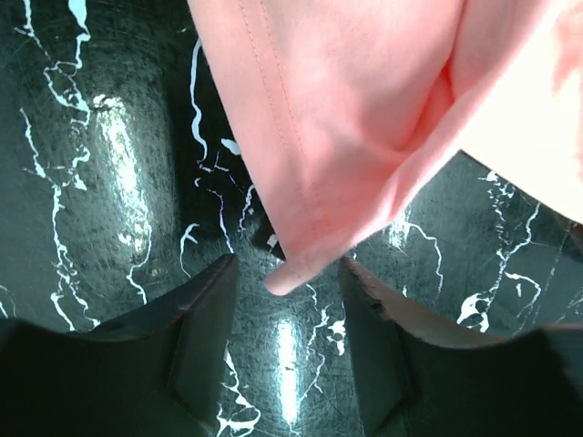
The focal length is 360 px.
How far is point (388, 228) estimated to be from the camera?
0.598 feet

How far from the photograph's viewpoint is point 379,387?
3.32 inches

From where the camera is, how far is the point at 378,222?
0.413 ft

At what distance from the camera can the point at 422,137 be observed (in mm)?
142

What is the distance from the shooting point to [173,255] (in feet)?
0.529

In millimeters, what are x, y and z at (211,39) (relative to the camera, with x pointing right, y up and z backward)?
(-29, 64, -124)

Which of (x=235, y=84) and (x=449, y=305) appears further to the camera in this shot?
(x=449, y=305)

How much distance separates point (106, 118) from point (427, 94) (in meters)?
0.121

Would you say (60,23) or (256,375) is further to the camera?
(256,375)

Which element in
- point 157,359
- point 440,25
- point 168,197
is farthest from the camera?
point 168,197

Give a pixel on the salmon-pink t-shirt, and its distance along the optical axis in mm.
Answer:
(364, 119), 141 mm

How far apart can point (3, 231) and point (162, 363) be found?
123 millimetres

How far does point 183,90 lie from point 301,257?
79 millimetres

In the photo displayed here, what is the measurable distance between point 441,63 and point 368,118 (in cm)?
3.2

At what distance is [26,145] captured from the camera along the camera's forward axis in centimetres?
13.0

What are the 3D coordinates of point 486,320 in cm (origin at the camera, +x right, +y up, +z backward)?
(12.7, -6.4, -23.0)

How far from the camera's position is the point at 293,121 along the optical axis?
14.1 centimetres

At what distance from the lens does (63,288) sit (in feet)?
0.511
